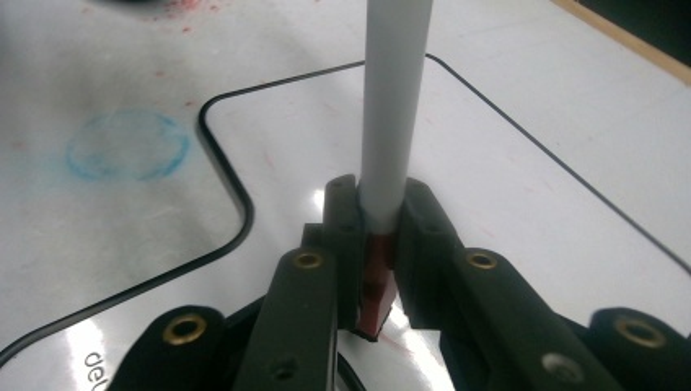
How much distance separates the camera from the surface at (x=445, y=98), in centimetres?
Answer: Depth: 21.1 cm.
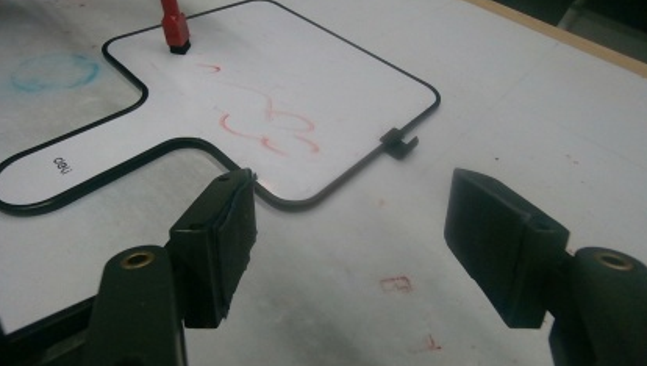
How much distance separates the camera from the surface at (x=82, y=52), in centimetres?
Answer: Depth: 23.9 cm.
